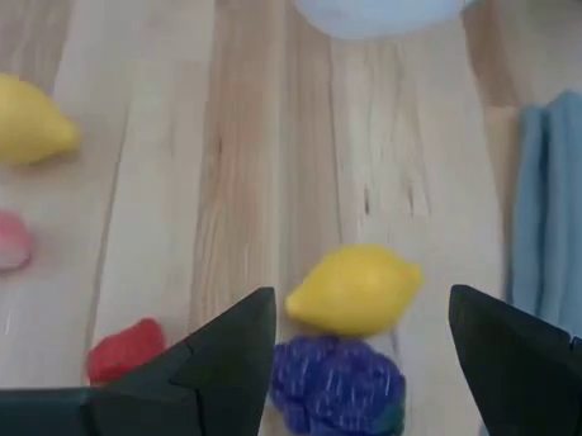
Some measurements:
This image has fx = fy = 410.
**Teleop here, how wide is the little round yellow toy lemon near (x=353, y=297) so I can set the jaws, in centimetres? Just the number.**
4.4

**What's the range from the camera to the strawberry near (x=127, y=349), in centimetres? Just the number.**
17.0

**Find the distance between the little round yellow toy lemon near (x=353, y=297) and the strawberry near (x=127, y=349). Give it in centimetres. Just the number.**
9.7

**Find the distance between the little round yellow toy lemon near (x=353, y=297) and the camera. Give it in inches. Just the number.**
7.0

